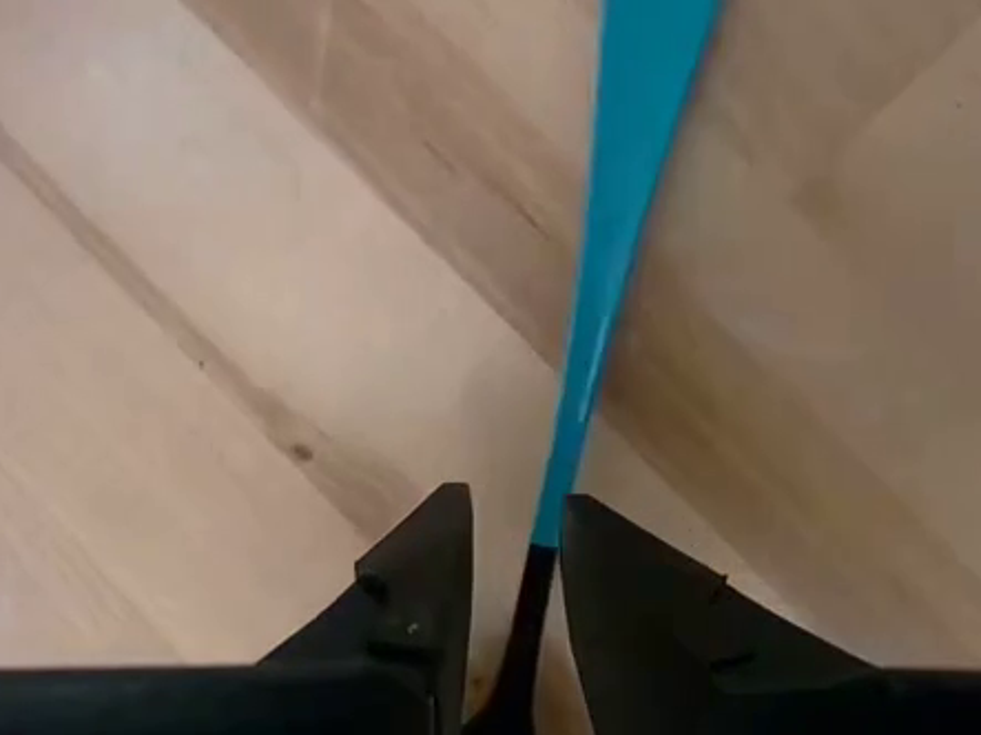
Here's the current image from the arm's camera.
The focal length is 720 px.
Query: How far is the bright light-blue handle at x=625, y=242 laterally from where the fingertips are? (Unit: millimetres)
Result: Right 16 mm
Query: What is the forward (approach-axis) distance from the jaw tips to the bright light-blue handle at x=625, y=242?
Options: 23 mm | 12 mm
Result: 23 mm
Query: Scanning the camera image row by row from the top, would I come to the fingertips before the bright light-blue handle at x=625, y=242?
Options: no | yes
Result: no
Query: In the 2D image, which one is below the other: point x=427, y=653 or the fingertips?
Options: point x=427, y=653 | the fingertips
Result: point x=427, y=653
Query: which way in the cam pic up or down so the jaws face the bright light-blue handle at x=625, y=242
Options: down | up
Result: up
